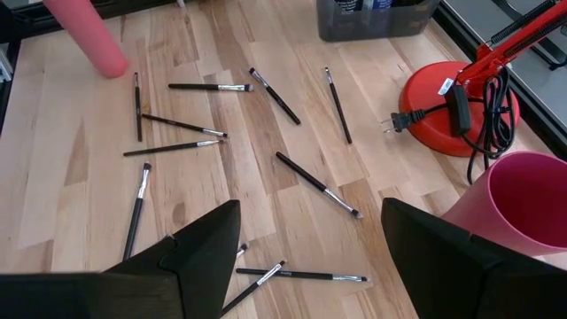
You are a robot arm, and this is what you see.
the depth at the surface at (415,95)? ~38.7 centimeters
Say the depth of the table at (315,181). ~35.8 centimeters
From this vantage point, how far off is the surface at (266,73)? ~45.8 centimeters
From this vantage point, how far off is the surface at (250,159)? ~38.6 centimeters
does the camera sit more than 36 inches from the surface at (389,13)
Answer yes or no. No
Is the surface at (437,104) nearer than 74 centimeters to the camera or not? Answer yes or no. Yes
